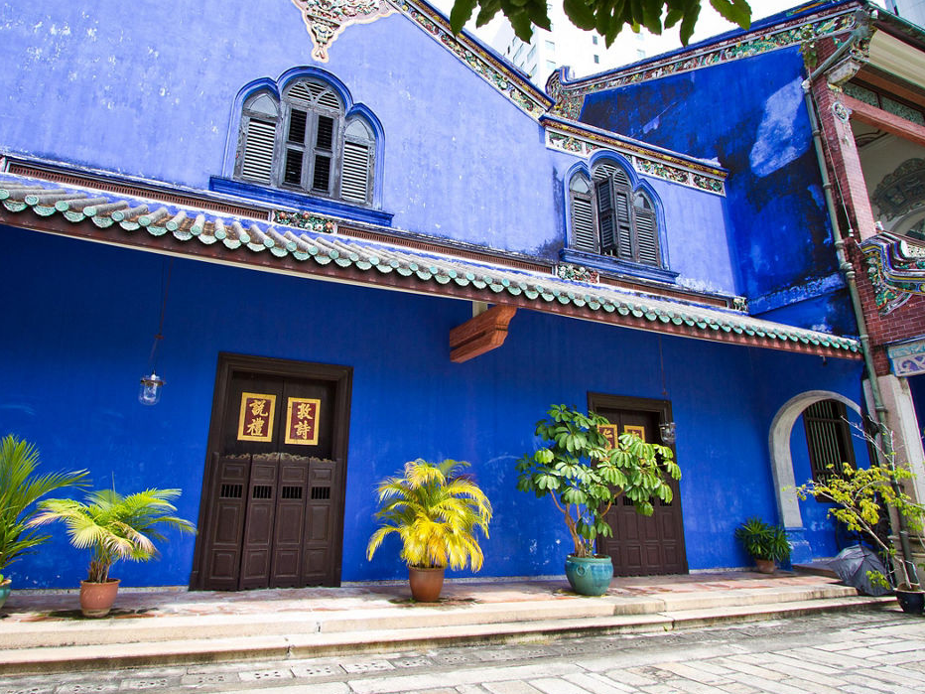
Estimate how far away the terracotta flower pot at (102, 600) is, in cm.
474.6
